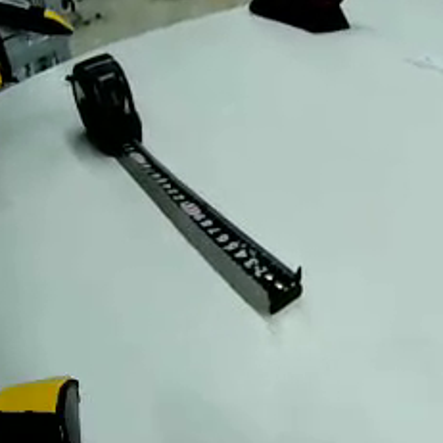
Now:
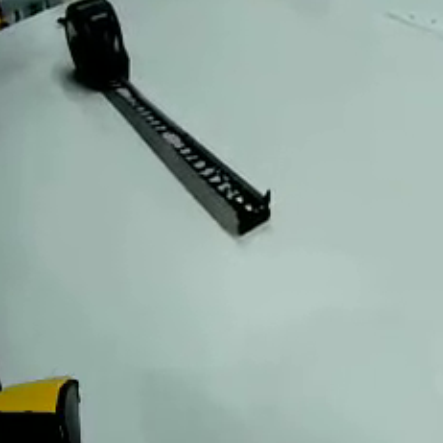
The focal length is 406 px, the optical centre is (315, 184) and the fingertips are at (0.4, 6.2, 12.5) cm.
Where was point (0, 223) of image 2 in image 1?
[15, 297]
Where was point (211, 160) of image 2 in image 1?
[236, 233]
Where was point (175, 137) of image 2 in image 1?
[194, 207]
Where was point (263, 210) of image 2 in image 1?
[294, 287]
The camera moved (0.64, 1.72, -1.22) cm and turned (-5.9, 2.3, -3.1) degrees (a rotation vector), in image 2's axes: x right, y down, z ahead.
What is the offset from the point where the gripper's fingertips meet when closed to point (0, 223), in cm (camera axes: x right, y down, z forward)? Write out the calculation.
Match in image 1: (15, 297)
Lens distortion: too large to triangulate
Estimated depth: about 22.5 cm
Right of the camera: about -22.4 cm
Down from the camera: about 2.8 cm
Offset = (right, down, depth) - fingertips = (-22.4, 2.8, 22.5) - (0.4, 6.2, 12.5) = (-22.8, -3.4, 10.0) cm
Would the fingertips close on that exact spot? no
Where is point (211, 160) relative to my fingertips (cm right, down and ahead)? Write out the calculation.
Match in image 1: (236, 233)
Lens distortion: small
Corrected for the turn = (236, 233) rotated by (5.9, -2.3, 3.1) degrees = (218, 186)
Shift in y = 186 - 160 = 26 px
Pixels from centre = 186 - 184 = 2 px
Depth = (focal length * move down - pixels from centre * move ahead) / shift = (406 * 1.72 - 2 * (-1.22)) / 26 = (698.32 - (-2.44)) / 26 = 700.76 / 26 = 27.0 cm
Right of the camera: about -7.0 cm
Down from the camera: about -1.7 cm
Offset = (right, down, depth) - fingertips = (-7.0, -1.7, 27.0) - (0.4, 6.2, 12.5) = (-7.4, -7.9, 14.5) cm
Would the fingertips close on that exact spot? no
